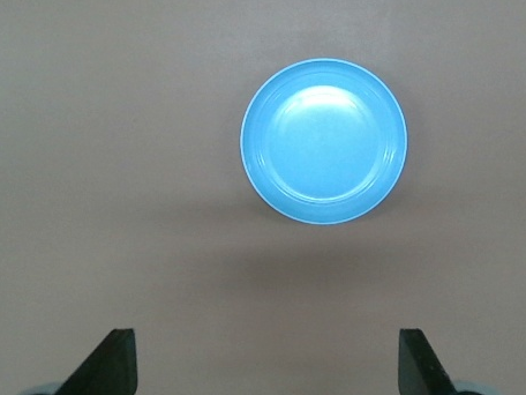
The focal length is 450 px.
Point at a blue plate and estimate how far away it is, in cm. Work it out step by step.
Pixel: (322, 141)
Edge pixels: (240, 141), (406, 141)
Span in pixels = 406 - 240 = 166 px
Physical span ≈ 19.7 cm
Depth = focal length * physical span / span in pixels = 450 * 19.7 / 166 = 53.4 cm
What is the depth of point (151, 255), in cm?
57.8
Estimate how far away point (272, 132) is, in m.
0.548
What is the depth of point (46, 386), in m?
0.590
